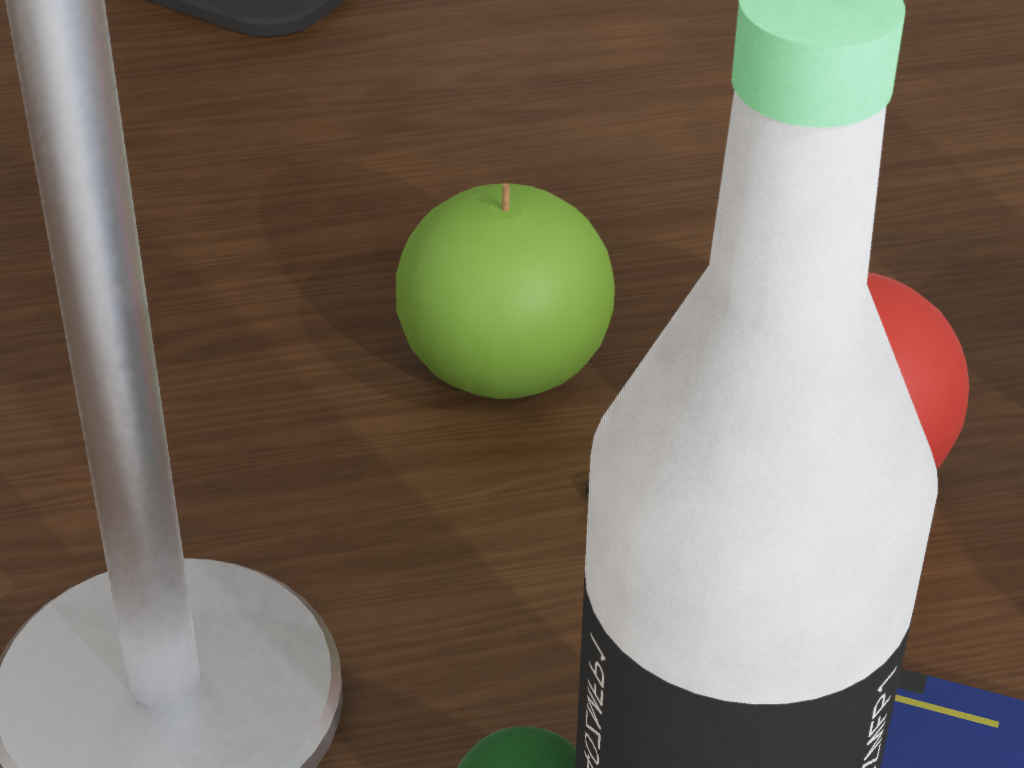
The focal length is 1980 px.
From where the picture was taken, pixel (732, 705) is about 43.2cm away.
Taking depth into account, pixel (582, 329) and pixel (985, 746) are 21.2cm apart.
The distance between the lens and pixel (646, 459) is 41.4cm.
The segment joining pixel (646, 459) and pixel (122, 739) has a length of 24.8cm.
